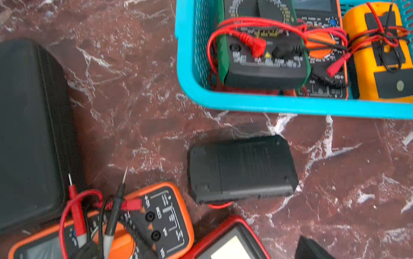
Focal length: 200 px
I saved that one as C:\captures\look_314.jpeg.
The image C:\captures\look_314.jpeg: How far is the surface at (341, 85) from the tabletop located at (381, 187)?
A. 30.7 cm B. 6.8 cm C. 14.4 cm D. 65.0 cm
C.

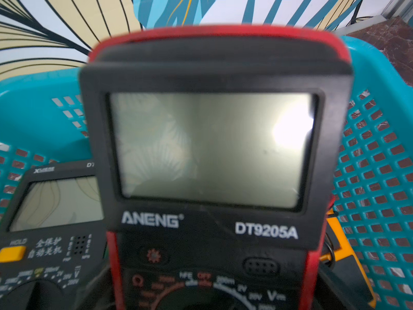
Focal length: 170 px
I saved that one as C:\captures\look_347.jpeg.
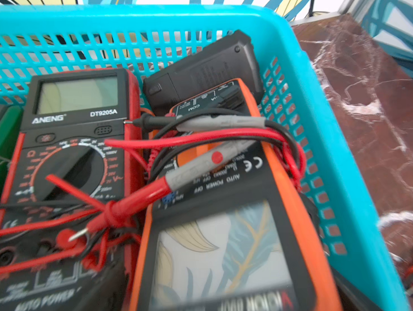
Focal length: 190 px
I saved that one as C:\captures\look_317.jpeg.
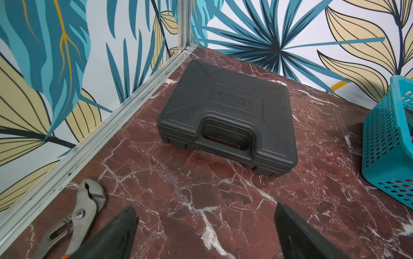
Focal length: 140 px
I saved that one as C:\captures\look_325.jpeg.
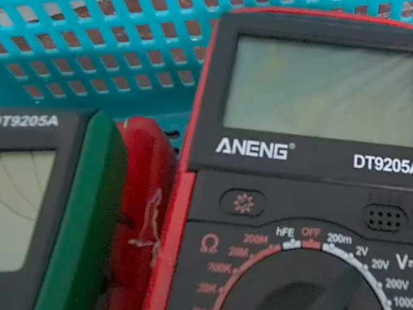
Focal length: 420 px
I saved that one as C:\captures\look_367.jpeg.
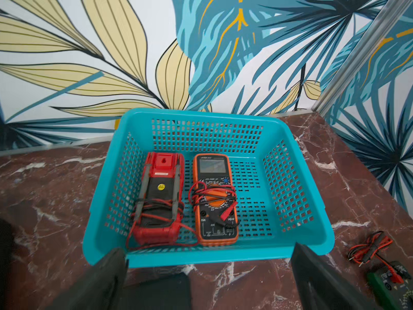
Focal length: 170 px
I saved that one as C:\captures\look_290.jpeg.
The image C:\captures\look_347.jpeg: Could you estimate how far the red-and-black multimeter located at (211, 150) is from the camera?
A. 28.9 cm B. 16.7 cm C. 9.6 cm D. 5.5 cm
D.

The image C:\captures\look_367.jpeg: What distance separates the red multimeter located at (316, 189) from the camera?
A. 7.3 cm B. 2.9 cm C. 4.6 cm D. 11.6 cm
D.

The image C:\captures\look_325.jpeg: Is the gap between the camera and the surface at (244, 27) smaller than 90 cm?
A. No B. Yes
B.

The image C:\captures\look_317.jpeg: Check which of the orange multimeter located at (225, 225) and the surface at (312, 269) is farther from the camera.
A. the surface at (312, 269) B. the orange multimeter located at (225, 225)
B.

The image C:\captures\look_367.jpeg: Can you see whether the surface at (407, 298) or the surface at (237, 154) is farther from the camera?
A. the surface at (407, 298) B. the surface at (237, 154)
B.

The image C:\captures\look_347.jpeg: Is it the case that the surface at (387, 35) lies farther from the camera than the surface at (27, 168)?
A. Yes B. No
A.

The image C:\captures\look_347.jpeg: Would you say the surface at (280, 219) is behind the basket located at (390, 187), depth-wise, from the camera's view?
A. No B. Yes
A.

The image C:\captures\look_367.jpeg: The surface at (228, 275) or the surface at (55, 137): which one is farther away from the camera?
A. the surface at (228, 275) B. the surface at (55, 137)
B.

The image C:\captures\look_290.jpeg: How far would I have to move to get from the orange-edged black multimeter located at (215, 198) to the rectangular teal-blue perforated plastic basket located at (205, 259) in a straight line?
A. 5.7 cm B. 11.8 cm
B.

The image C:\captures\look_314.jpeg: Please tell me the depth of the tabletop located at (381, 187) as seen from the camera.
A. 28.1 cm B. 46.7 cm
A.

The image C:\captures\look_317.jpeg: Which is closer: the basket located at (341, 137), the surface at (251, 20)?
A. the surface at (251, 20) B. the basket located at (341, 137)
B.

